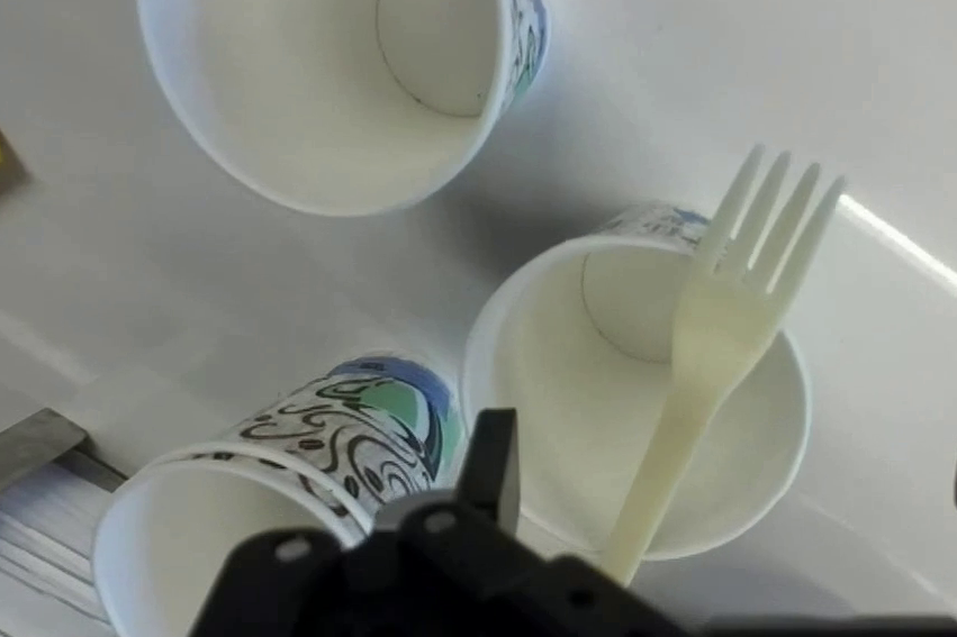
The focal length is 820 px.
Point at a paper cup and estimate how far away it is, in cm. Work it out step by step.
Position in the image: (351, 447)
Edge pixels: (104, 606), (442, 380)
Size in the image = √((442 - 104)² + (606 - 380)²) = 407 px
Physical size ≈ 13.3 cm
Distance = focal length × physical size / size in the image = 820 × 13.3 / 407 = 26.8 cm
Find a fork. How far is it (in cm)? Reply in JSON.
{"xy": [750, 262], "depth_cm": 18.4}
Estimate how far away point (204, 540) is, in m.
0.260
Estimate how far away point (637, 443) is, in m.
0.261
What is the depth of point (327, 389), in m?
0.281
